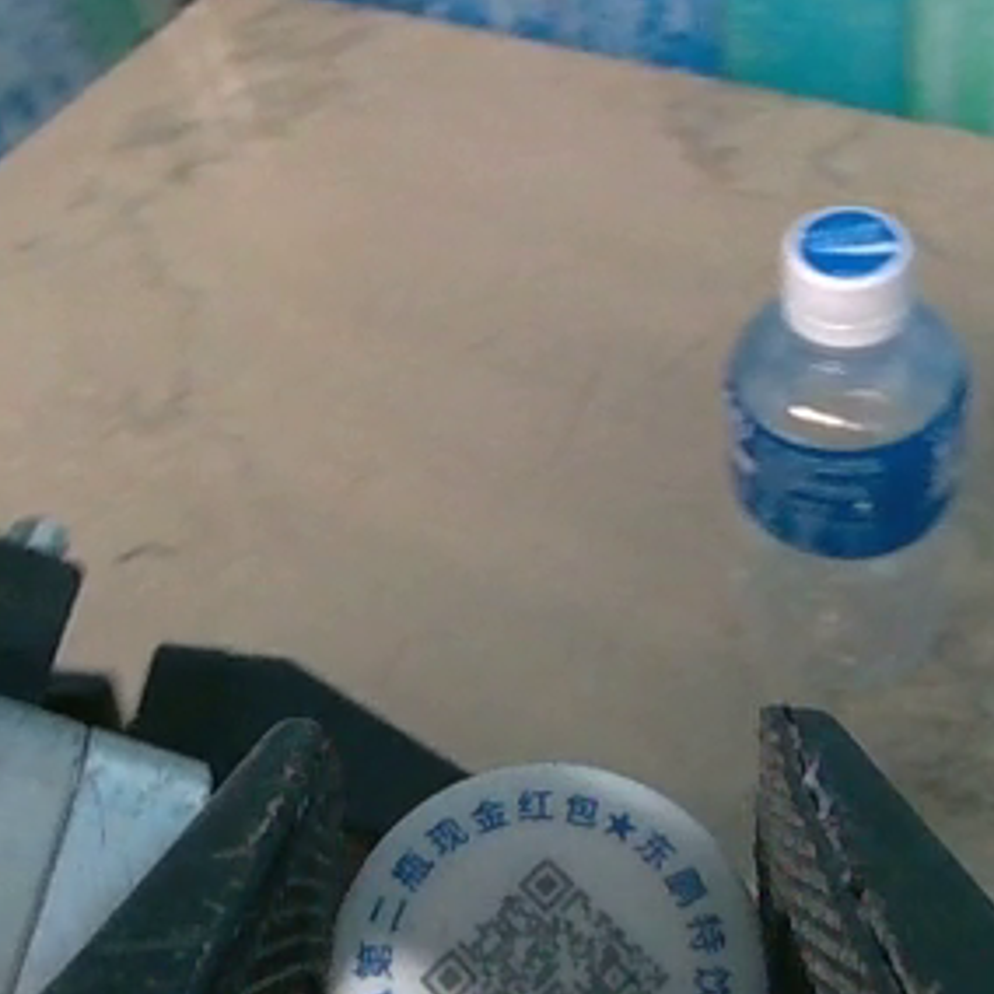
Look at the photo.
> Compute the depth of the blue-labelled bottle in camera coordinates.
The depth is 34.2 cm.
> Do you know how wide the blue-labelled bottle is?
Maybe 6.1 cm.
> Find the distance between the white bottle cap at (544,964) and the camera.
Close to 8.7 cm.
